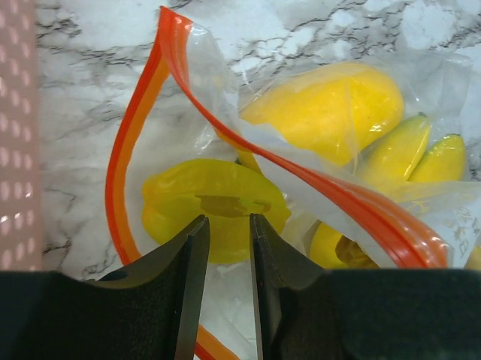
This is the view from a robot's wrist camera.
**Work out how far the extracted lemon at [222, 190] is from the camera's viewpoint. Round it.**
About 17 cm.

